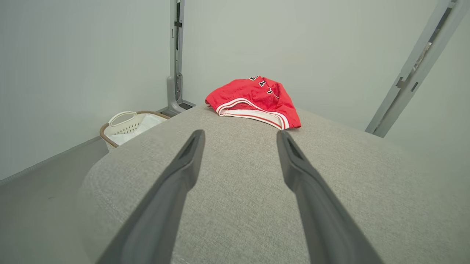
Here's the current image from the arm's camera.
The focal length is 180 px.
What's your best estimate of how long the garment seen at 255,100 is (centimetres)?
21.0 centimetres.

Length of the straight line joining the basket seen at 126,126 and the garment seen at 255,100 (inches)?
22.5 inches.

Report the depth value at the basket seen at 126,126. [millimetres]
727 millimetres.

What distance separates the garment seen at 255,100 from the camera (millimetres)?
452 millimetres.

